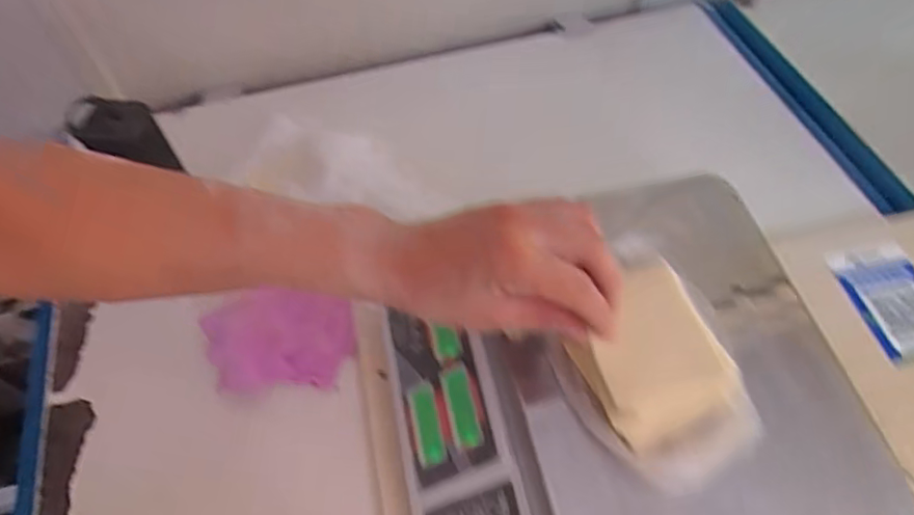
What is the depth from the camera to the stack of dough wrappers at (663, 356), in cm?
40.4
